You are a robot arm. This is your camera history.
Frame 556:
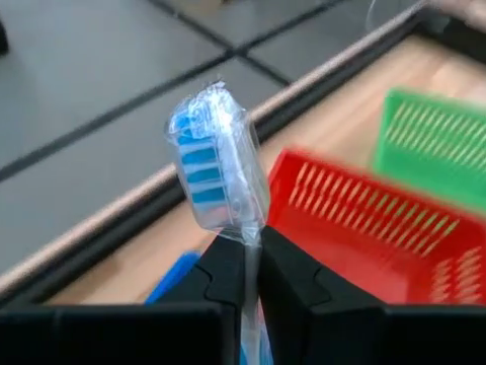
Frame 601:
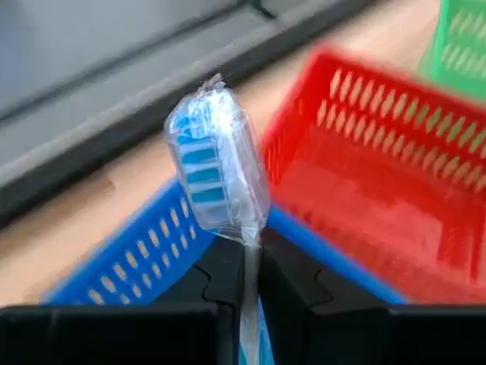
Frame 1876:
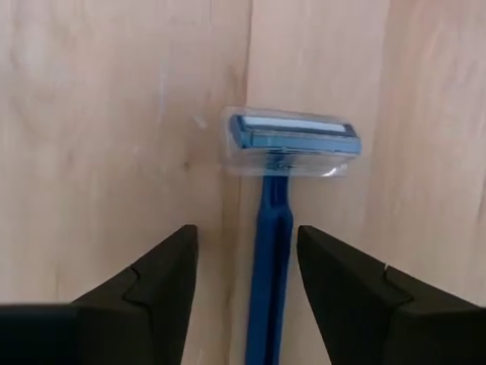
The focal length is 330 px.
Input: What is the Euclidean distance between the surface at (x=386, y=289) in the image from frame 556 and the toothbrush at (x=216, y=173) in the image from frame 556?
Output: Around 21.1 centimeters
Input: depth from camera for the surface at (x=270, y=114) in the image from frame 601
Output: Around 24.8 centimeters
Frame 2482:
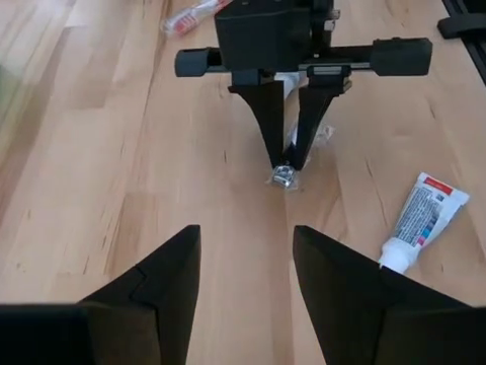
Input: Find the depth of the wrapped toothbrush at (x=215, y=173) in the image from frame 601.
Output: Around 9.2 centimeters
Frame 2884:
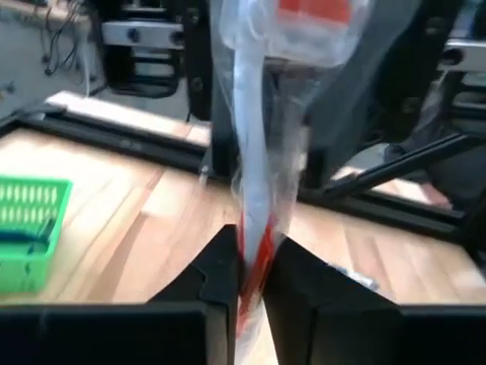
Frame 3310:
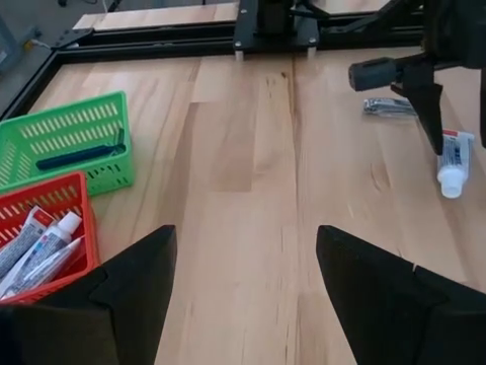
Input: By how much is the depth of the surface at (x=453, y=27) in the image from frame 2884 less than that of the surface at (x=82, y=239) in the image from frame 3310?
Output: 18.4 centimeters
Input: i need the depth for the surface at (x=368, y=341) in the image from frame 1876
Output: Around 6.7 centimeters
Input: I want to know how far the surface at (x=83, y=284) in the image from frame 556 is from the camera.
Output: Around 23.1 centimeters
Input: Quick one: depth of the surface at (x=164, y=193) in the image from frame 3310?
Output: Around 35.1 centimeters
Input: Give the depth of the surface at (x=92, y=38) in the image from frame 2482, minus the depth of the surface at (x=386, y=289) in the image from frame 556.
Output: 15.5 centimeters
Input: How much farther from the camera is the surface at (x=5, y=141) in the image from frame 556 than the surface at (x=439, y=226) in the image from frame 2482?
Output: 114.7 centimeters
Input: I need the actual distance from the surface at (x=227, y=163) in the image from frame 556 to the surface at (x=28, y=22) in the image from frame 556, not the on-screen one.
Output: Around 251.5 centimeters
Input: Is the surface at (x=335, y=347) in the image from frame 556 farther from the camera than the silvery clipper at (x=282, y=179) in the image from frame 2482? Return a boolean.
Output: False
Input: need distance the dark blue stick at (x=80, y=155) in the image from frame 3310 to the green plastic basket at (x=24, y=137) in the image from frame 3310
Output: Around 6.9 centimeters
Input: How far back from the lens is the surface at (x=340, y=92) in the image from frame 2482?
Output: Around 22.8 centimeters
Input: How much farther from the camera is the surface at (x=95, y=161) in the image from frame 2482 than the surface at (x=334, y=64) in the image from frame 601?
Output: 9.7 centimeters
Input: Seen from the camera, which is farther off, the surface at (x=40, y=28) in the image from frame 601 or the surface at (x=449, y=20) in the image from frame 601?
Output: The surface at (x=40, y=28) in the image from frame 601
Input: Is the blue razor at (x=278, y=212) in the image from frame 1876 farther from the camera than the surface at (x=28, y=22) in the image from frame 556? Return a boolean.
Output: False
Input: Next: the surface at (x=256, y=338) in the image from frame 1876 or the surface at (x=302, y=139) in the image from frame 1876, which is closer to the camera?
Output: The surface at (x=302, y=139) in the image from frame 1876
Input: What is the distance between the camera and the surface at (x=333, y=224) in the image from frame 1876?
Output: Around 12.2 centimeters
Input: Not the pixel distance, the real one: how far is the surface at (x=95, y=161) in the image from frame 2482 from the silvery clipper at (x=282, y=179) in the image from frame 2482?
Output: Around 17.7 centimeters
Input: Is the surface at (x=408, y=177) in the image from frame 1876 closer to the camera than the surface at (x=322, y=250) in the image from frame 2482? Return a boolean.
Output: False
